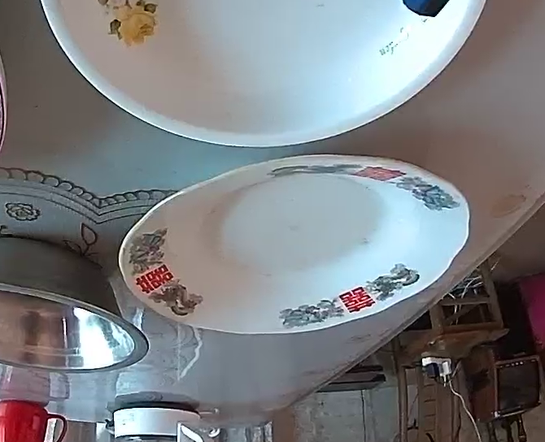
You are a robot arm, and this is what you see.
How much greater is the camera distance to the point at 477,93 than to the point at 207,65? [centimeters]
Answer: 4.5 centimeters
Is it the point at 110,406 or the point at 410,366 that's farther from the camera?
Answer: the point at 410,366
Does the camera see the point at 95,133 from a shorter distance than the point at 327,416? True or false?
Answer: true
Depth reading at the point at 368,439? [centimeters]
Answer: 211.7 centimeters
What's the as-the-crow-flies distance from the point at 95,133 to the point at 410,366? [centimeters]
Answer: 226.2 centimeters
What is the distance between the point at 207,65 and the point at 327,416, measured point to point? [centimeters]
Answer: 218.9 centimeters
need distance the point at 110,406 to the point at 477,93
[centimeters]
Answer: 70.0 centimeters
